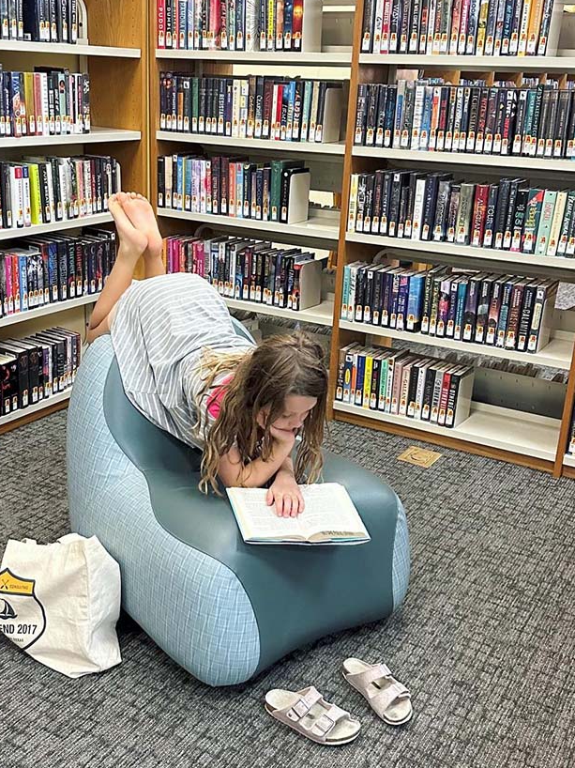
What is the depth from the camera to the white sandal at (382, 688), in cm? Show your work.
Edge pixels: (350, 658), (407, 723)
Real span parallel to the image plane ≈ 20.6 cm
Apparent span = √((407 − 350)² + (723 − 658)²) = 86 px
Focal length ≈ 850 px
Depth = focal length × real span / apparent span = 850 × 20.6 / 86 = 203.6 cm
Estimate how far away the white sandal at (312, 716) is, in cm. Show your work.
Edge pixels: (271, 689), (354, 740)
Real span parallel to the image plane ≈ 22.4 cm
Apparent span = √((354 − 271)² + (740 − 689)²) = 97 px
Depth = focal length × real span / apparent span = 850 × 22.4 / 97 = 196.3 cm
